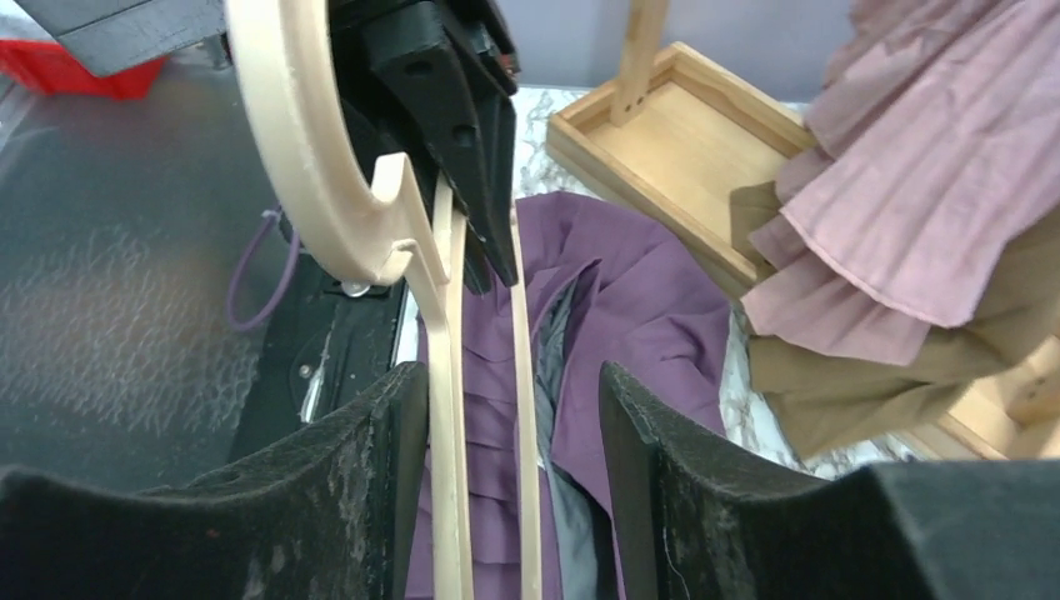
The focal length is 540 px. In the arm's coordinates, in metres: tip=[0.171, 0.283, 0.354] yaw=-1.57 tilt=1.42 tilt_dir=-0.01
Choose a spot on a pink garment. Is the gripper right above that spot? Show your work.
Pink garment: pixel (925, 181)
Where the gripper would land: (502, 530)
Error right in the image ≈ 0.205 m
Error up in the image ≈ 0.129 m
Image right, in the arm's axes = (cos(yaw), sin(yaw)) = (cos(-1.57), sin(-1.57)) = (0.001, -1.000)
Image up, in the arm's axes = (-sin(yaw), cos(yaw)) = (1.000, 0.001)
Move = error right * image right + error up * image up = 0.205 * (0.001, -1.000) + 0.129 * (1.000, 0.001) = (0.129, -0.205) m
Goal = tip + move = (0.171, 0.283) + (0.129, -0.205) = (0.300, 0.078) m
Length of the move = sqrt(0.129^2 + (-0.205)^2) = 0.242 m
Lined up (within 0.02 m)? 0.242 >= 0.02, so no
